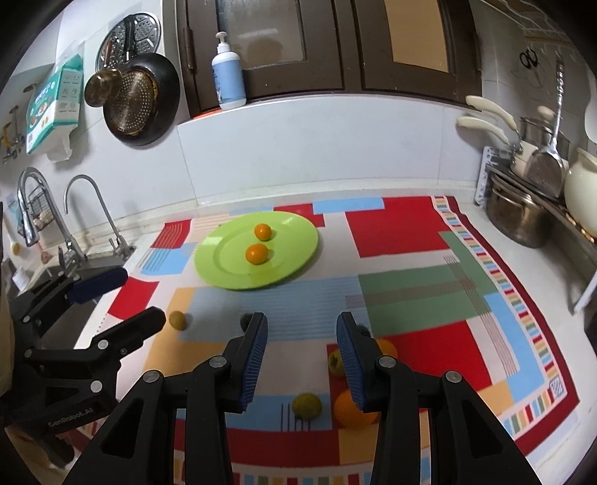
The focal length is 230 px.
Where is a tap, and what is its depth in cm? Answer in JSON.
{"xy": [121, 248], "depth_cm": 45.2}
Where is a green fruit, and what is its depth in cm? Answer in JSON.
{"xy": [305, 404], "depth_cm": 17.3}
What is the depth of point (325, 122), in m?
0.40
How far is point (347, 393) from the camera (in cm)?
17.4
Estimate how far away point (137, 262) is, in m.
0.39
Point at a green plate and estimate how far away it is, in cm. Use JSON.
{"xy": [220, 263], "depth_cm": 37.6}
